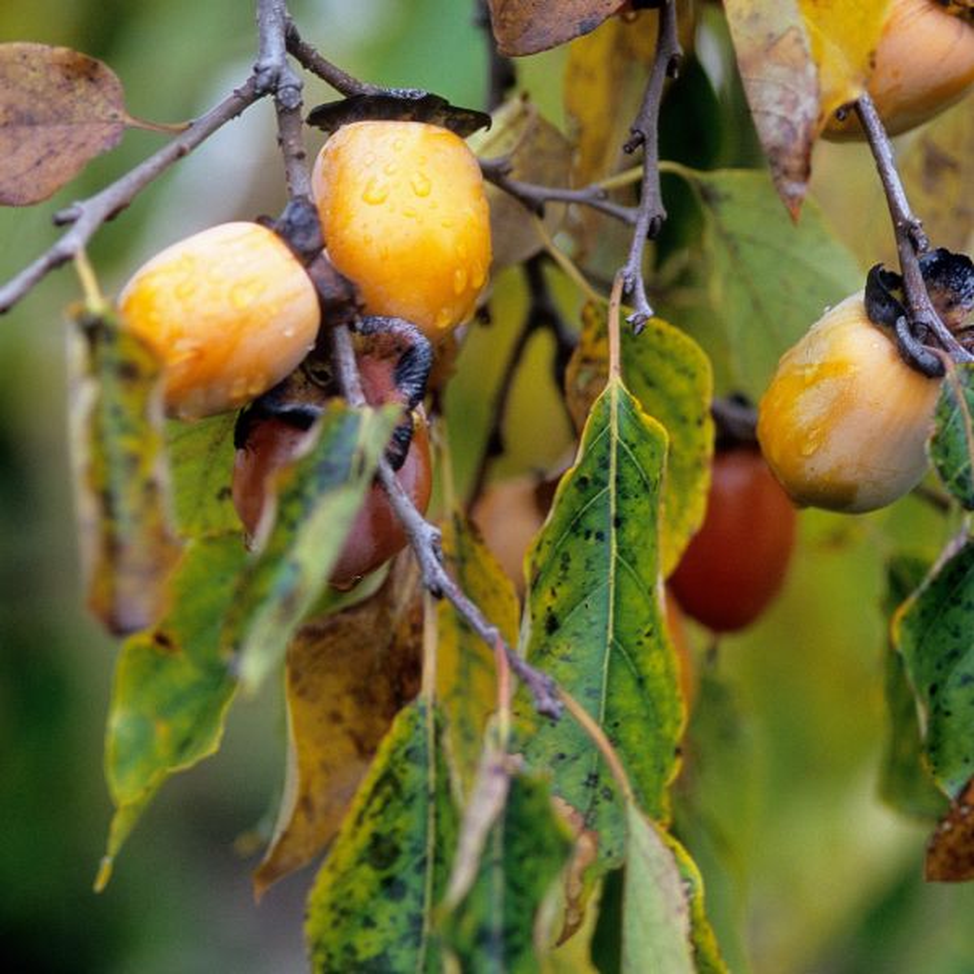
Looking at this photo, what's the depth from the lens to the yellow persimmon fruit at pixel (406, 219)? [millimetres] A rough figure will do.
Approximately 447 mm
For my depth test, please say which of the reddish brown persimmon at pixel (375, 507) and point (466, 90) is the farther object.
Point (466, 90)
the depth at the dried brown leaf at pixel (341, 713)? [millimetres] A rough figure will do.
Approximately 511 mm
